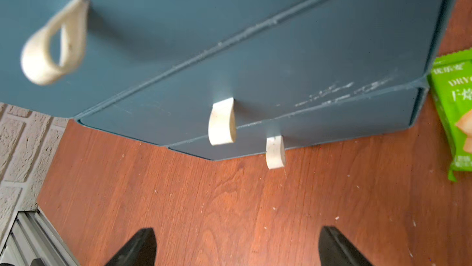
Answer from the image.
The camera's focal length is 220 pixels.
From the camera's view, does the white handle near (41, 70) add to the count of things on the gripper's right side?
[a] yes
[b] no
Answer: [b]
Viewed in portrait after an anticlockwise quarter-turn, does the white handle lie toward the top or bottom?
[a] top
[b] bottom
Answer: [b]
